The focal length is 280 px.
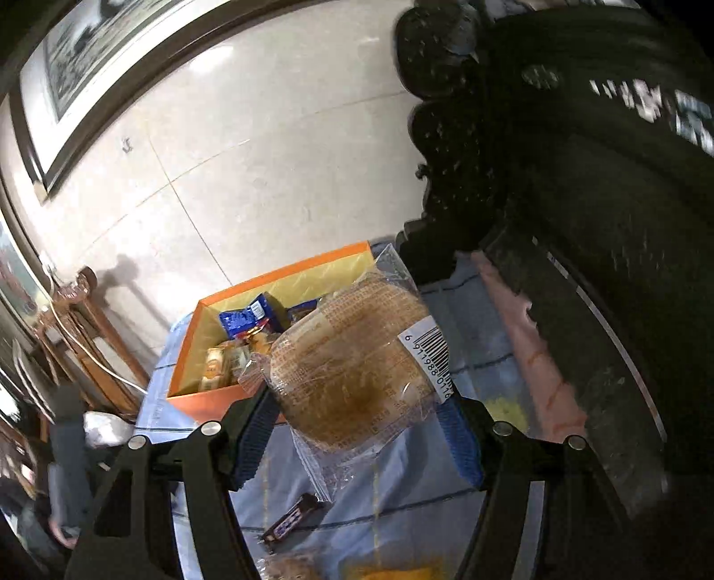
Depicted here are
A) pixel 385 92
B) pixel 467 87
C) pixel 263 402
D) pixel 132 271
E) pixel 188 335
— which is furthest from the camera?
pixel 132 271

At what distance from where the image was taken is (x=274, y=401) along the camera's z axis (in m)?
0.10

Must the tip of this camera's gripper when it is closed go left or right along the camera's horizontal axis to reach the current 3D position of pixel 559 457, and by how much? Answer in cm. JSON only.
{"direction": "right", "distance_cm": 6.1}

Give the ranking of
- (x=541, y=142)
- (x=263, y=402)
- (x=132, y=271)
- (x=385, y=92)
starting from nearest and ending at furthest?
(x=263, y=402) → (x=541, y=142) → (x=385, y=92) → (x=132, y=271)

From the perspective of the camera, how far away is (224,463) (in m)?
0.06

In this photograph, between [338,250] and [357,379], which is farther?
[338,250]

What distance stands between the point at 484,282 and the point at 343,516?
0.43 metres

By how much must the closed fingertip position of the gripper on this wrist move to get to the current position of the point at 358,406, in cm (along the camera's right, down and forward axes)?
(0.0, 0.0, -3.5)

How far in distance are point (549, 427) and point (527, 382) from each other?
0.08 metres

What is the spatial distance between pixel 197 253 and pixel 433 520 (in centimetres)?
64.1

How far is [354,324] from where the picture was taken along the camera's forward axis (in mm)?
101

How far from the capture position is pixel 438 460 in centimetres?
29.0

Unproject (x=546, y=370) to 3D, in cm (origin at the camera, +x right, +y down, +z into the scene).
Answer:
(27.9, 9.8, 32.4)

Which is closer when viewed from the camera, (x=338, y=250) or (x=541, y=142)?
(x=541, y=142)

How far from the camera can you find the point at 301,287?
0.49 m

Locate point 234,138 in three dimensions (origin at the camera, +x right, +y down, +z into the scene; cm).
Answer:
(-20.9, -28.5, 37.8)

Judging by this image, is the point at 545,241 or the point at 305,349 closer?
the point at 305,349

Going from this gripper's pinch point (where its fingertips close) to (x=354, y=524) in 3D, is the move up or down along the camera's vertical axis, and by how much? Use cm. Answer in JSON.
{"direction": "down", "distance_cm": 23.0}

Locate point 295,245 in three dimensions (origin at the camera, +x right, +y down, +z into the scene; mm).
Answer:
(-121, -117, 539)

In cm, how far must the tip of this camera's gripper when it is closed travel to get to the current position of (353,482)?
25.3

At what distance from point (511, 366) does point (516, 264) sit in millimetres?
149

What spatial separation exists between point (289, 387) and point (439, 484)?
0.28 metres

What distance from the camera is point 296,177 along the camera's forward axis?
1.453 feet

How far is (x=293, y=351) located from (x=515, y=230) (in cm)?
38.8

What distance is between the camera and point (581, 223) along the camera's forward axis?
0.21 m

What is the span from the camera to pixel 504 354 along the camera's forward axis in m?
0.36

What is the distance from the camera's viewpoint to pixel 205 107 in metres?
0.33
